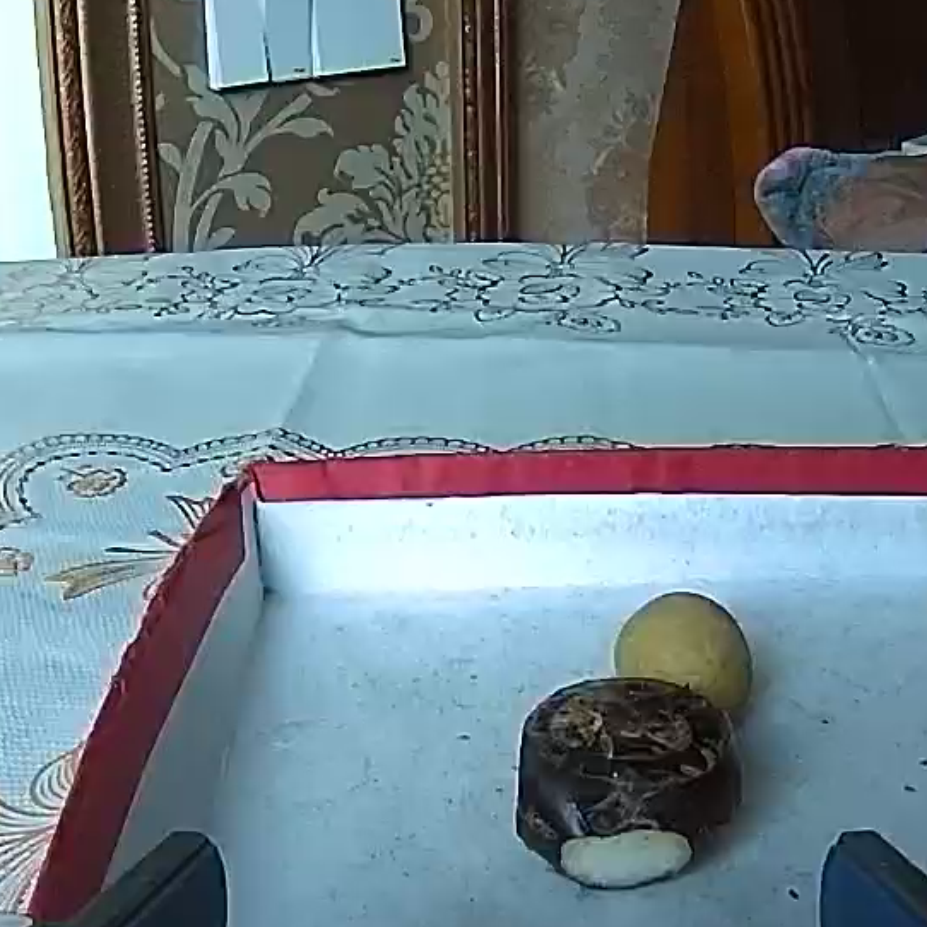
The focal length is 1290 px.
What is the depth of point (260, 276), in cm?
58.2
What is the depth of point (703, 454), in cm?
30.9
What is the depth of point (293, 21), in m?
0.89
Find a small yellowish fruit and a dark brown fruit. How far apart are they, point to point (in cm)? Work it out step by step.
Small yellowish fruit: pixel (681, 647), depth ≈ 25.4 cm
Dark brown fruit: pixel (626, 780), depth ≈ 21.5 cm
Difference in the image plane ≈ 2.4 cm
Depth difference = 25.4 − 21.5 = 3.9 cm
Straight-line distance = √(difference in the image plane² + depth difference²) = √(2.4² + 3.9²) = 4.6 cm
